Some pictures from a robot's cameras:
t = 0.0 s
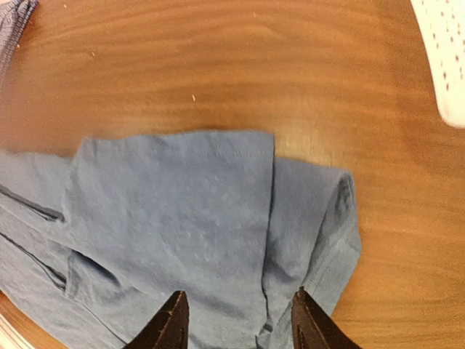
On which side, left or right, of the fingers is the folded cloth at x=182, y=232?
Left.
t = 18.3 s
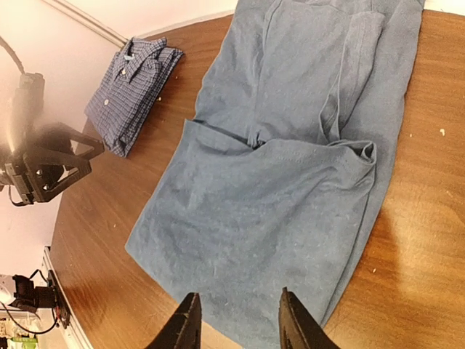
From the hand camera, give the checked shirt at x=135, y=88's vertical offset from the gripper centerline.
Up: 65 mm.
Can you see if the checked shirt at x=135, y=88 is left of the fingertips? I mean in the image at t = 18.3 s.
Yes.
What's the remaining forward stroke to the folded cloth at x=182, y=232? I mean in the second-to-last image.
83 mm.
